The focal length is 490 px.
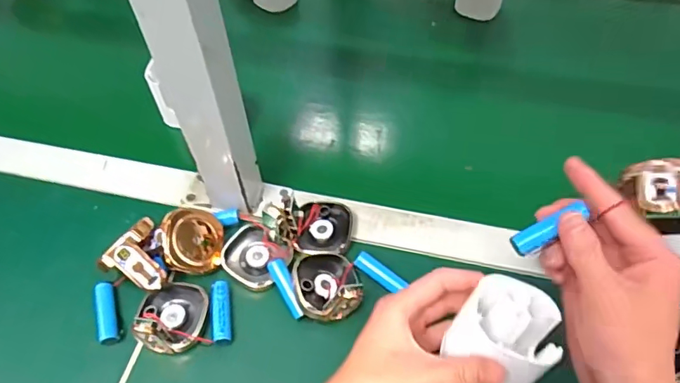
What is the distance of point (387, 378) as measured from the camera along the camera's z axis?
299mm

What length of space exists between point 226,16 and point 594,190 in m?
0.505

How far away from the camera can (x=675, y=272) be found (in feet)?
0.941

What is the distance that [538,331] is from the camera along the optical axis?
31.1 centimetres

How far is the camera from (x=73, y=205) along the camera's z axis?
475mm

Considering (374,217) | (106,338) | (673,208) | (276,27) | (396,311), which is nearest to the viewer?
(673,208)

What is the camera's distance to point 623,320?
0.914 feet

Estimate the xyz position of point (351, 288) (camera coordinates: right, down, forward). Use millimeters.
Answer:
(8, 71, 364)

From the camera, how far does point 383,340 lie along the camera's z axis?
0.315 meters

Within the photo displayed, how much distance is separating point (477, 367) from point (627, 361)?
82 mm

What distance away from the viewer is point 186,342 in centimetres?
38.0

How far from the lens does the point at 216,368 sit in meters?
0.383

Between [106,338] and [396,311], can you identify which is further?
[106,338]

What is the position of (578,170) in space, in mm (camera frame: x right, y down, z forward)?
(151, -13, 312)

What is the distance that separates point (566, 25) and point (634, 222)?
0.466m

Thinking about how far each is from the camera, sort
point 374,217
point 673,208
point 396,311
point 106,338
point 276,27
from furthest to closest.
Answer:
1. point 276,27
2. point 374,217
3. point 106,338
4. point 396,311
5. point 673,208

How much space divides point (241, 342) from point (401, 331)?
0.467 feet

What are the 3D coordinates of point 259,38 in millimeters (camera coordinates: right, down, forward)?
(-110, -208, 673)

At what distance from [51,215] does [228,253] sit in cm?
18.6

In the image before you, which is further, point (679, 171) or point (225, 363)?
point (225, 363)

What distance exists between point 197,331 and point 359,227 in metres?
0.163

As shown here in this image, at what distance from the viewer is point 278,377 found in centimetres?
38.1
